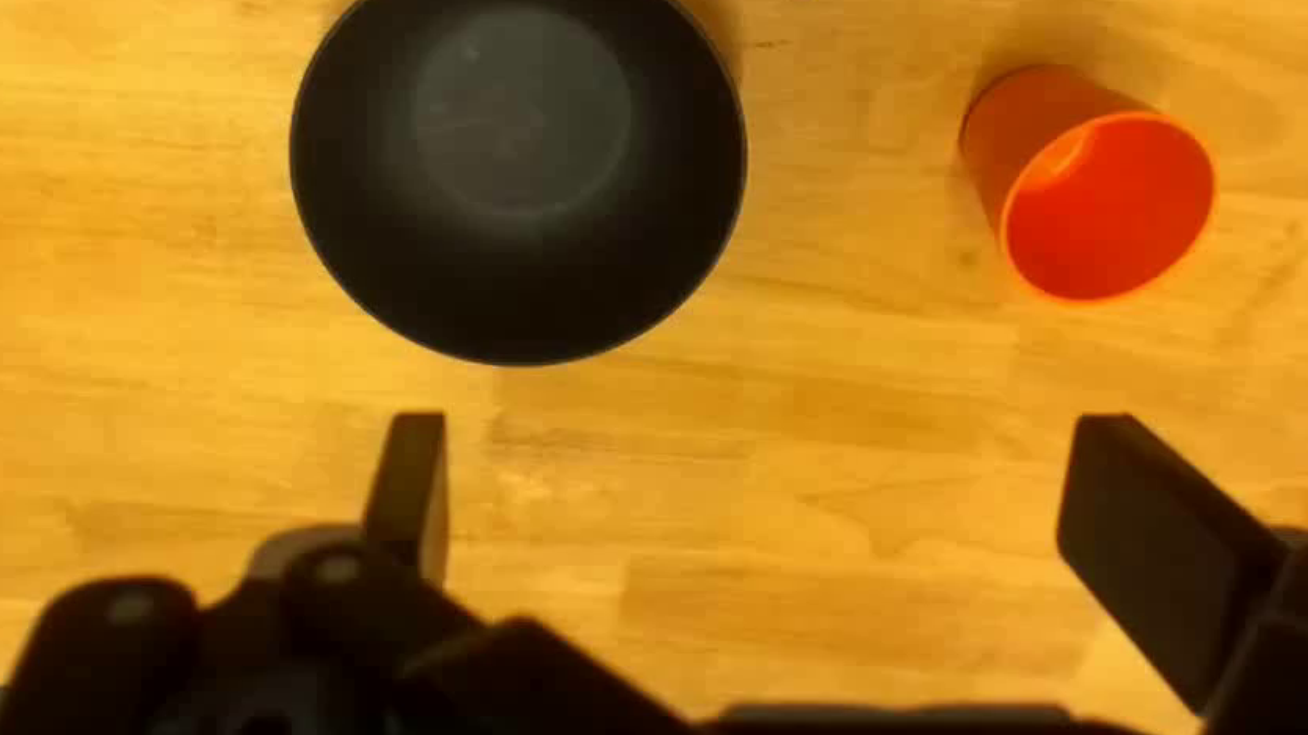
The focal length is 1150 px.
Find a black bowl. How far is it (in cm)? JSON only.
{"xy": [518, 157], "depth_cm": 50.0}
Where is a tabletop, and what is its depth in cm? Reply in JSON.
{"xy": [8, 392], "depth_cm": 57.9}
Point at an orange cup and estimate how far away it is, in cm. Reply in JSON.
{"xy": [1106, 212], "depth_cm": 47.3}
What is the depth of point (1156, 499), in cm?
13.7
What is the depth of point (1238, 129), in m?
0.492
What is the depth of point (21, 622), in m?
0.664
